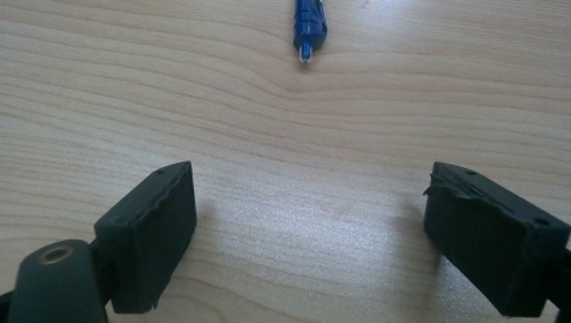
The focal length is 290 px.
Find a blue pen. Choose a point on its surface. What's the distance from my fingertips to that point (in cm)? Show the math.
Where the fingertips would meet: at (308, 178), depth: about 11.2 cm
Blue pen: at (310, 37), depth: about 13.8 cm
Forward = object depth - fingertip depth = 13.8 - 11.2 = 2.6 cm
Right of the fingertips: about 0.3 cm
Down from the fingertips: about -6.5 cm
Distance = sqrt(forward^2 + right^2 + down^2) = sqrt(2.6^2 + 0.3^2 + (-6.5)^2) = 7.0 cm
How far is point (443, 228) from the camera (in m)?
0.081
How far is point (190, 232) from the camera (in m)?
0.095
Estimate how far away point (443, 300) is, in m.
0.092
